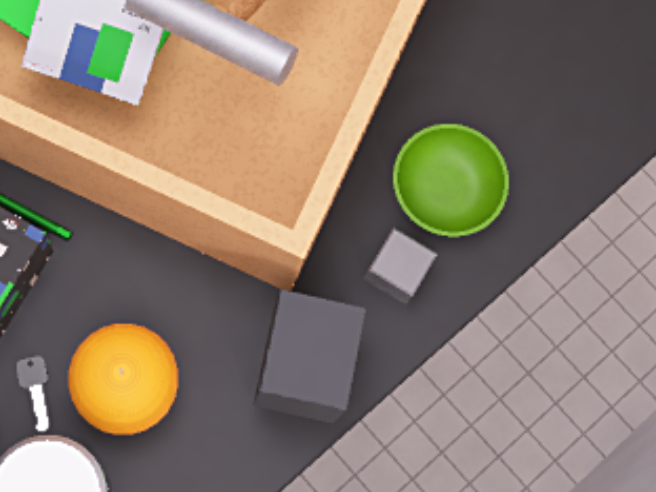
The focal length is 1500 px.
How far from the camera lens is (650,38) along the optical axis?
1.136m

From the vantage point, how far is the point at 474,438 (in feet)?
5.895

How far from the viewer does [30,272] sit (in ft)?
3.342

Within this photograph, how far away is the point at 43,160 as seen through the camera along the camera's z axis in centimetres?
101.5

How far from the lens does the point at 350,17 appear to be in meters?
1.113

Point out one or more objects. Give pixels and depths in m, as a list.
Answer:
- bowl [451, 179]: 1.093 m
